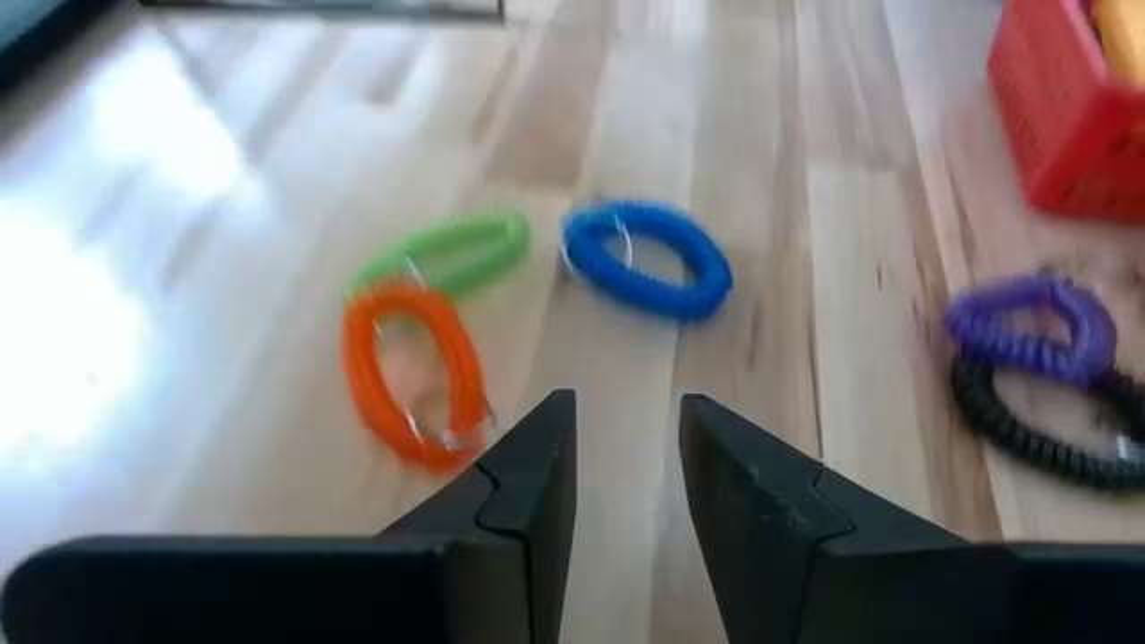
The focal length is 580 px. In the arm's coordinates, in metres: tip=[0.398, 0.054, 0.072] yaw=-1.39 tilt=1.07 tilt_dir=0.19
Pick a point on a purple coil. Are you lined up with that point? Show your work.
Purple coil: at (1076, 360)
Spot straight below the gripper: (620, 542)
Error right in the picture ≈ 0.126 m
Error up in the picture ≈ 0.038 m
Picture right, in the arm's axes = (cos(yaw), sin(yaw)) = (cos(-1.39), sin(-1.39)) = (0.180, -0.984)
Picture up, in the arm's axes = (-sin(yaw), cos(yaw)) = (0.984, 0.180)
Move = error right * picture right + error up * picture up = 0.126 * (0.180, -0.984) + 0.038 * (0.984, 0.180) = (0.060, -0.117) m
Target = tip + move = (0.398, 0.054) + (0.060, -0.117) = (0.458, -0.063) m
Length of the move = sqrt(0.060^2 + (-0.117)^2) = 0.131 m
Lined up (within 0.02 m)? 0.131 >= 0.02, so no
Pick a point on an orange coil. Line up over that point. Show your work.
Orange coil: at (399, 296)
Spot straight below the gripper: (620, 542)
Error right in the picture ≈ -0.066 m
Error up in the picture ≈ 0.069 m
Picture right, in the arm's axes = (cos(yaw), sin(yaw)) = (cos(-1.39), sin(-1.39)) = (0.180, -0.984)
Picture up, in the arm's axes = (-sin(yaw), cos(yaw)) = (0.984, 0.180)
Move = error right * picture right + error up * picture up = -0.066 * (0.180, -0.984) + 0.069 * (0.984, 0.180) = (0.056, 0.077) m
Target = tip + move = (0.398, 0.054) + (0.056, 0.077) = (0.454, 0.131) m
Length of the move = sqrt(0.056^2 + 0.077^2) = 0.095 m
Lined up already (within 0.02 m)? 0.095 >= 0.02, so no
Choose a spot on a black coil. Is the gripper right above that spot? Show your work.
Black coil: at (1115, 474)
Spot straight below the gripper: (620, 542)
Error right in the picture ≈ 0.129 m
Error up in the picture ≈ 0.012 m
Picture right, in the arm's axes = (cos(yaw), sin(yaw)) = (cos(-1.39), sin(-1.39)) = (0.180, -0.984)
Picture up, in the arm's axes = (-sin(yaw), cos(yaw)) = (0.984, 0.180)
Move = error right * picture right + error up * picture up = 0.129 * (0.180, -0.984) + 0.012 * (0.984, 0.180) = (0.035, -0.125) m
Target = tip + move = (0.398, 0.054) + (0.035, -0.125) = (0.433, -0.071) m
Length of the move = sqrt(0.035^2 + (-0.125)^2) = 0.130 m
Lined up (within 0.02 m)? 0.130 >= 0.02, so no
